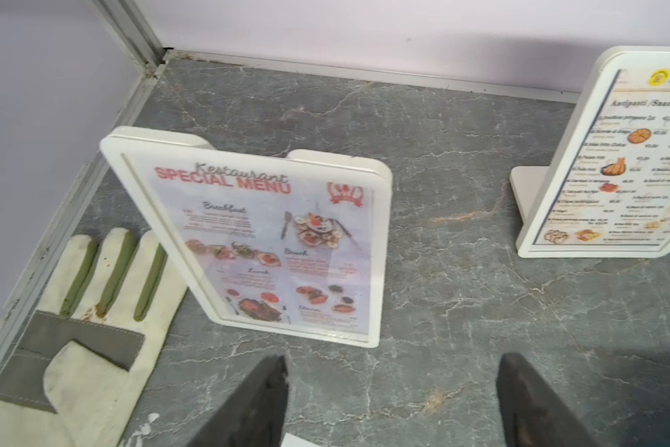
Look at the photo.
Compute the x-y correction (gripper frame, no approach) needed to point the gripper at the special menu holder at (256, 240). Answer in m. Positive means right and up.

-0.089, -0.053

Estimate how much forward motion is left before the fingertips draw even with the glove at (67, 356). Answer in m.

0.157

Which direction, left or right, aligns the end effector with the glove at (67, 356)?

left

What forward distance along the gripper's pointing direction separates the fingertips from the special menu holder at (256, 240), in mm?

133

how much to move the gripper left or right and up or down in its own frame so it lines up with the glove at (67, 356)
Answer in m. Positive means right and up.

-0.301, -0.197

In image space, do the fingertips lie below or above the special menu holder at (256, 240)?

below

